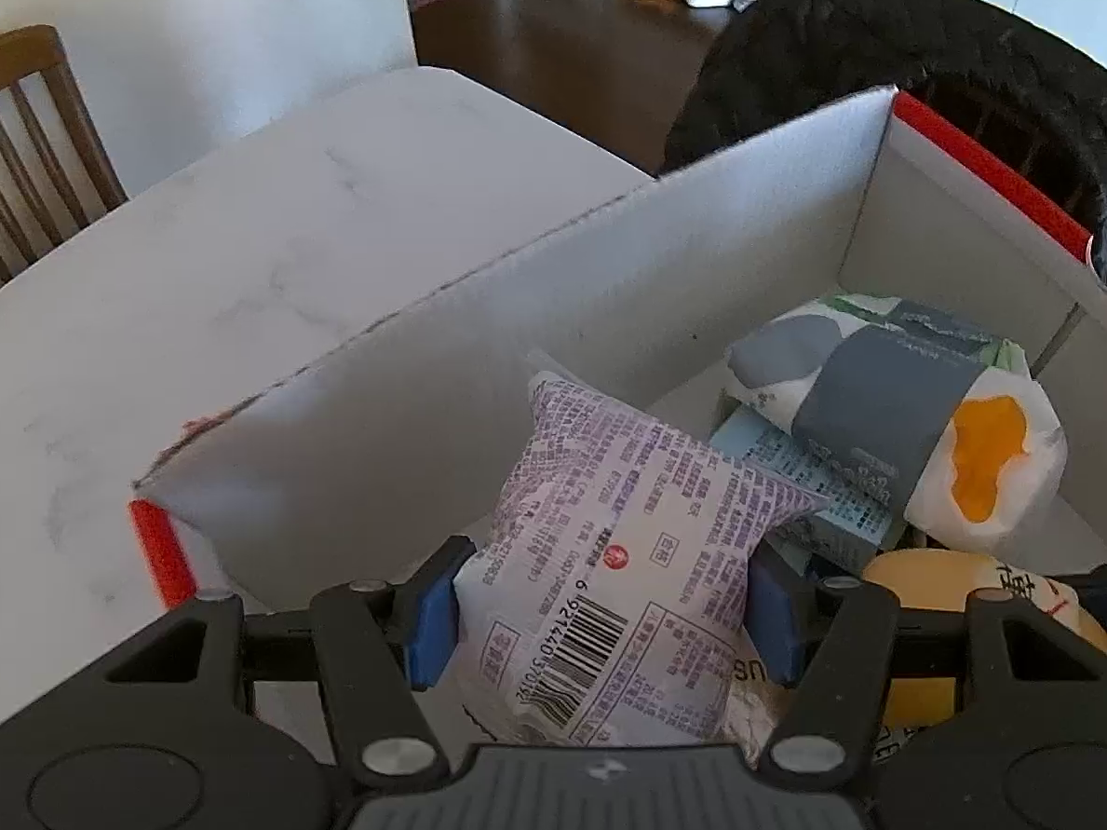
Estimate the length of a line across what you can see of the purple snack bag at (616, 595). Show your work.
True size ≈ 5.3 cm
Opposite edges: (487, 538), (740, 650)
Size in the image = √((740 − 487)² + (650 − 538)²) = 277 px
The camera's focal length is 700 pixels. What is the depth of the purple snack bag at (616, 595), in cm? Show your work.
Distance = focal length × true size / size in the image = 700 × 5.3 / 277 = 13.4 cm
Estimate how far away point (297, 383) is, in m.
0.153
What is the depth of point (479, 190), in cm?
35.7
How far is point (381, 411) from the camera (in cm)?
17.7
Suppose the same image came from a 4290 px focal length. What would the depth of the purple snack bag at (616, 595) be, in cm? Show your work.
Distance = focal length × true size / size in the image = 4290 × 5.3 / 277 = 82.1 cm
